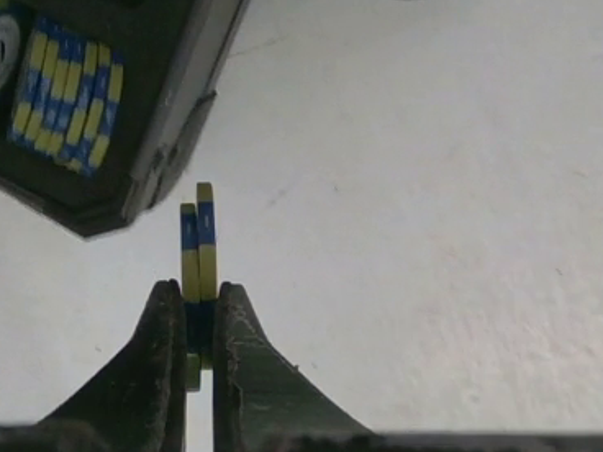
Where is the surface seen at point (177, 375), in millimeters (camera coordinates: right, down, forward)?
(-17, 20, 94)

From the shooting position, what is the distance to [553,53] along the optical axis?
215 mm

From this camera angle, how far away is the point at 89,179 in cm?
20.0

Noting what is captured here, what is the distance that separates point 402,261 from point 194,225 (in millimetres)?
118

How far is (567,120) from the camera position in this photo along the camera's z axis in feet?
0.72

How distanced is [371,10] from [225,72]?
0.05 metres

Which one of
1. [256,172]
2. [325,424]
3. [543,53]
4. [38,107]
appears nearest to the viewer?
[325,424]

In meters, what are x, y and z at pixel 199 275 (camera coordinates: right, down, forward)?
(-0.020, 0.010, 0.137)

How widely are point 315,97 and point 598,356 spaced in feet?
0.41

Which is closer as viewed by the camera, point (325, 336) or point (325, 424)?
point (325, 424)

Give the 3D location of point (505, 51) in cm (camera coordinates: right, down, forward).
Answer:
(6.0, -5.2, 21.7)

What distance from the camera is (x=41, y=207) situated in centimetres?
20.6

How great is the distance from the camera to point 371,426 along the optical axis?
0.889 feet

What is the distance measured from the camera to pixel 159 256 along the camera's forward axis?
0.869 ft

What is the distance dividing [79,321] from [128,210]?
0.334 ft

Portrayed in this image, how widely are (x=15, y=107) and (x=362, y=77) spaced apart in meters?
0.11

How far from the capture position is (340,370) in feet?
0.87

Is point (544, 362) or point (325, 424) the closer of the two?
point (325, 424)

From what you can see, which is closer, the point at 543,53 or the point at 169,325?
the point at 169,325

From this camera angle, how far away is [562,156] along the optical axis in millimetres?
224

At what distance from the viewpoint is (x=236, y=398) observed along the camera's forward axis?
85mm

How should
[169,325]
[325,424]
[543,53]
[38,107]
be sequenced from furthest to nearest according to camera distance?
[543,53]
[38,107]
[169,325]
[325,424]

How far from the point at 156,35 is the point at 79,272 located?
0.13 m
